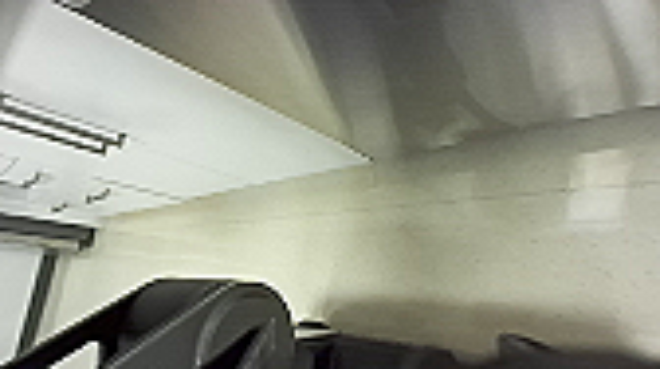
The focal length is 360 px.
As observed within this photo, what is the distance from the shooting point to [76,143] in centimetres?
88.3

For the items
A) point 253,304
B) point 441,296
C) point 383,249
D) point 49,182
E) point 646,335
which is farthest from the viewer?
point 49,182

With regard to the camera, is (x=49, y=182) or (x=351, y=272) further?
(x=49, y=182)

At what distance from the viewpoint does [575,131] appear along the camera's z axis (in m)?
0.715

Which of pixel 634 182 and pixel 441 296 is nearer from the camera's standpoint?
pixel 634 182

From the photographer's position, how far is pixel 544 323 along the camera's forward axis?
66.4cm

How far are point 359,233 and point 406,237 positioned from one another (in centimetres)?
14.4

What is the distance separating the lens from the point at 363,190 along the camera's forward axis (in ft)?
3.309

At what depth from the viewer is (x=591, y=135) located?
698mm

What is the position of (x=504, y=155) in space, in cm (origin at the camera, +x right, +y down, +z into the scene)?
(39.0, -6.4, 78.7)

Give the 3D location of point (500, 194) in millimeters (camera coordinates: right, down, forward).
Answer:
(376, 23, 775)

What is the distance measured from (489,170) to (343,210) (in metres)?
0.412

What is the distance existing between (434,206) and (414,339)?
313 millimetres

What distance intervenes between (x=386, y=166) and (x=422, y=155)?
0.105 metres

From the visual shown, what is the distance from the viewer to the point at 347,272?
973mm

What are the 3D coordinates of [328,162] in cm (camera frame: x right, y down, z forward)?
(-0.3, -5.6, 94.7)

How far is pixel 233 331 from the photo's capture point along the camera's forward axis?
333 millimetres

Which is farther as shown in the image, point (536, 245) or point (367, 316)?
point (367, 316)

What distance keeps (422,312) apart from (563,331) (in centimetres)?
27.4

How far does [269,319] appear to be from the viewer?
0.362m

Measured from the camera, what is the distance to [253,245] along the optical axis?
127.9 cm

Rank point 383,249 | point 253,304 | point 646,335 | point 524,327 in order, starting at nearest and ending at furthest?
point 253,304 → point 646,335 → point 524,327 → point 383,249

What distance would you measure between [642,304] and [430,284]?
0.371 meters
